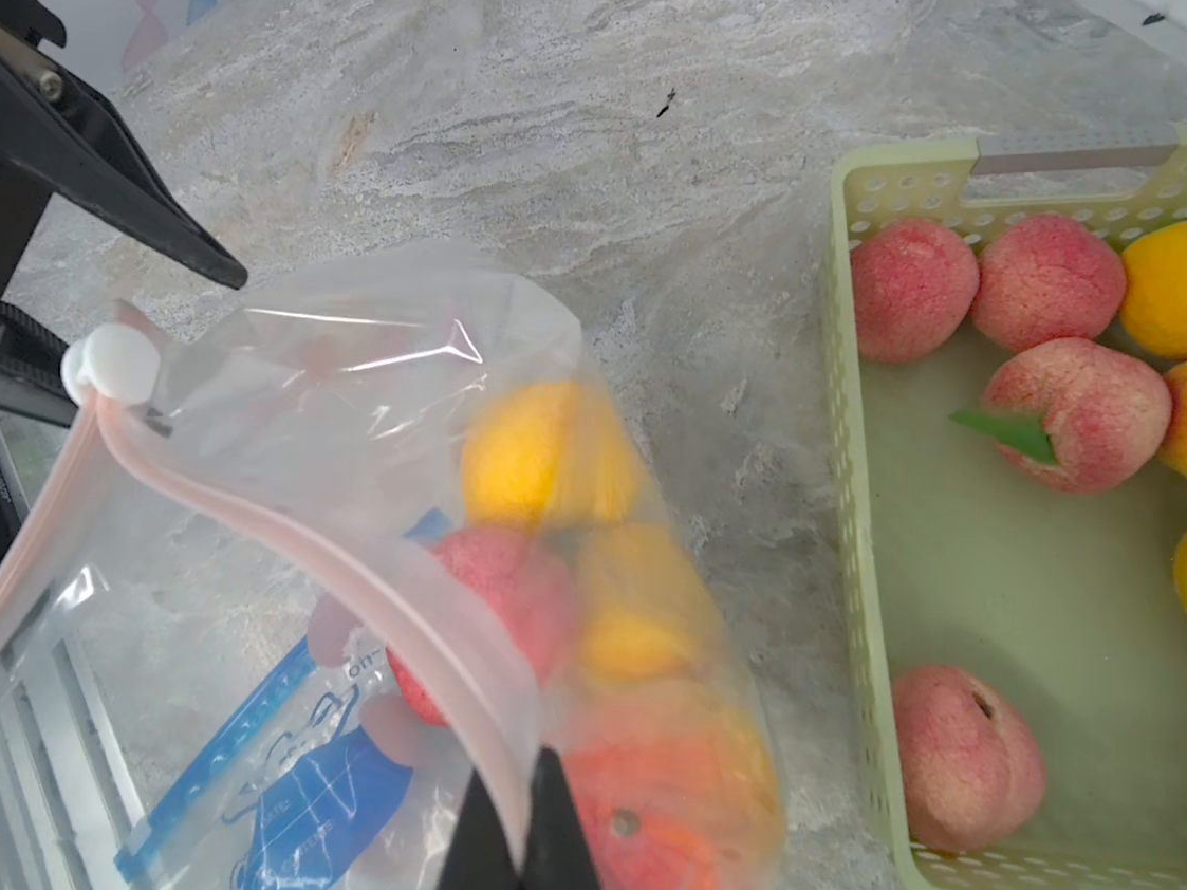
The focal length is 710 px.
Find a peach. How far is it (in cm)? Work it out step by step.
Location: (975, 781)
Endpoints: (902, 763), (1037, 748)
Size in pixels = √((1037 − 902)² + (763 − 748)²) = 136 px
Physical size ≈ 5.1 cm
Distance from the camera = focal length × physical size ÷ size in pixels = 710 × 5.1 ÷ 136 = 26.6 cm
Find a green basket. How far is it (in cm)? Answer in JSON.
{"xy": [1003, 578], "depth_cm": 34.1}
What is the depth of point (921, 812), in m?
0.28
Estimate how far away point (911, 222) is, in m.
0.36
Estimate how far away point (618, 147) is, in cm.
46.8
